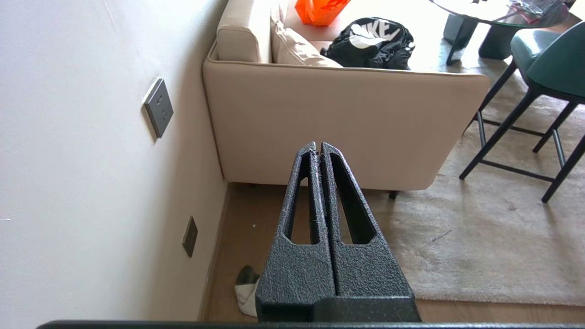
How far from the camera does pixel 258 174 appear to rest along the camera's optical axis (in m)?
1.153

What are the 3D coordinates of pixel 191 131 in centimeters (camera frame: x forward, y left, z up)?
(77.2, 26.2, 10.0)

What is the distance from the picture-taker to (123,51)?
17.45 inches

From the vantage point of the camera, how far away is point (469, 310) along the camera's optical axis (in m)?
1.056

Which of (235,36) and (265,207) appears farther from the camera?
(265,207)

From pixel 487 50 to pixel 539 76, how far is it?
1.573 metres

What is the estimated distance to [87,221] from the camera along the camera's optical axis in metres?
0.384

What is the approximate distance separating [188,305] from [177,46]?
0.669 metres

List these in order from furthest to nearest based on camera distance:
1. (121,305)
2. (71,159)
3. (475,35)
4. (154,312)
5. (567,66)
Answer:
(475,35) → (567,66) → (154,312) → (121,305) → (71,159)

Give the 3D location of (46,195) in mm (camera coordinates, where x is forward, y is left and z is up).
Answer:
(314, 260, -27)

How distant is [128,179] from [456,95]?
0.867m

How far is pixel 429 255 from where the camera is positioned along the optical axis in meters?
1.180

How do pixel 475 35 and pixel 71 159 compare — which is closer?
pixel 71 159

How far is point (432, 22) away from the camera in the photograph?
2.726m

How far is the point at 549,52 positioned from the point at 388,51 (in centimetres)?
53.2

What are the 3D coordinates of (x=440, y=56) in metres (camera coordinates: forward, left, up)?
(2.318, -1.158, 0.886)

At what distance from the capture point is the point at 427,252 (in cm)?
118.5

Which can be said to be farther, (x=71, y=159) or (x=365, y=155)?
(x=365, y=155)

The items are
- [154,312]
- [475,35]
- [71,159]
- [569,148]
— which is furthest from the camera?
[475,35]

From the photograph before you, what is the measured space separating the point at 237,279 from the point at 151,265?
55.5 cm

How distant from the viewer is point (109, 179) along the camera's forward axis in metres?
0.427

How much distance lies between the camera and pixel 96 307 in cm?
41.0

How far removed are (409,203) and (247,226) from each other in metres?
0.725
